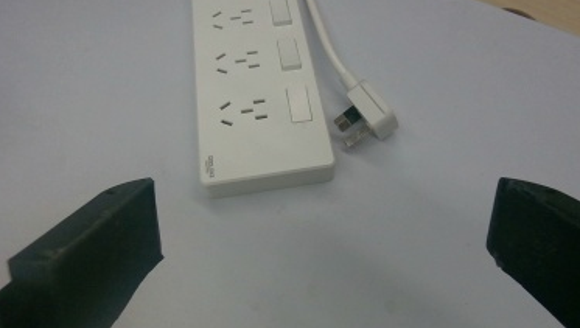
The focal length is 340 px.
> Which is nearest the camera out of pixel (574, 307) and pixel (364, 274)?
pixel (574, 307)
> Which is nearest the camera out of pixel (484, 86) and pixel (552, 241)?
pixel (552, 241)
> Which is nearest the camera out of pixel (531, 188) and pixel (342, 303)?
pixel (531, 188)
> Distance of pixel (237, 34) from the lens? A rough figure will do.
10 in
